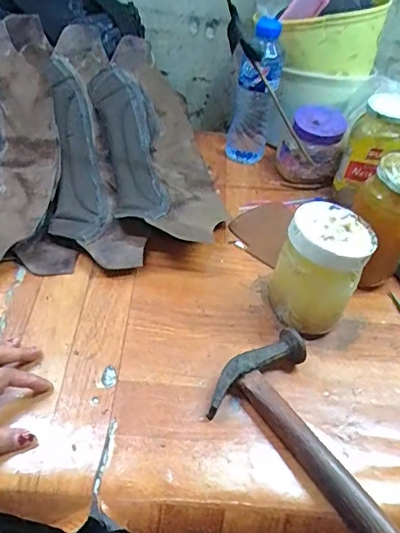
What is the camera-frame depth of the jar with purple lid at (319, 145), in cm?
67.9
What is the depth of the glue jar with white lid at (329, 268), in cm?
49.4
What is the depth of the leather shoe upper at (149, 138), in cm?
63.2
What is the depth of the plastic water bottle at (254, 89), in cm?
67.1
